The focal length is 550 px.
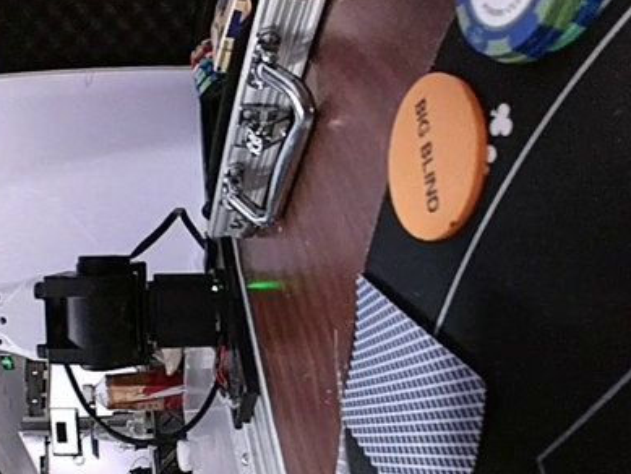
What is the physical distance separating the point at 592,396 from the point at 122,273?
0.366 meters

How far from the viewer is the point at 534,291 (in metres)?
0.117

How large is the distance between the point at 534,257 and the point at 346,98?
139mm

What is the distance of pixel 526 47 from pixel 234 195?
245 millimetres

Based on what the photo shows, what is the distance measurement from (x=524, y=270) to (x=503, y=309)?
0.041 ft

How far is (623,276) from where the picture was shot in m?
0.092

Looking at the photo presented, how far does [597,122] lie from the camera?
0.098 metres

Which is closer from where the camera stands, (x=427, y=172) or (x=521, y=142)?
(x=521, y=142)

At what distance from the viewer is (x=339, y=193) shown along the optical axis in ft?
0.780

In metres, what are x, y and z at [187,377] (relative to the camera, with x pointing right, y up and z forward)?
(-0.200, -0.214, 0.820)

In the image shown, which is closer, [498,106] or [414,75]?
[498,106]

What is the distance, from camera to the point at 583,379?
0.100 m

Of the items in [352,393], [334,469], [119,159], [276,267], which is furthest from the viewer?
[119,159]

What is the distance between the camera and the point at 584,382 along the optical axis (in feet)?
0.326

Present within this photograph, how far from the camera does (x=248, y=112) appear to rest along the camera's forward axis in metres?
0.297

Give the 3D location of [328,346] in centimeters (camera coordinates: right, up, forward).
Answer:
(0.6, -5.0, 24.8)

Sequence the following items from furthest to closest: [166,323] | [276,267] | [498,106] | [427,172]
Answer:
1. [166,323]
2. [276,267]
3. [427,172]
4. [498,106]

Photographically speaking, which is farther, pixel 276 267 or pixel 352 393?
pixel 276 267

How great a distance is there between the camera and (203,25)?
45.0cm

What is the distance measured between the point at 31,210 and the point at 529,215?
61.6 centimetres

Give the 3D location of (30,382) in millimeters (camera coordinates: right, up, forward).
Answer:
(-2152, -1044, 3650)

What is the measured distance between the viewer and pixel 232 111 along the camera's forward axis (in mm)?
298

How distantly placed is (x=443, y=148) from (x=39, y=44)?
1.412ft
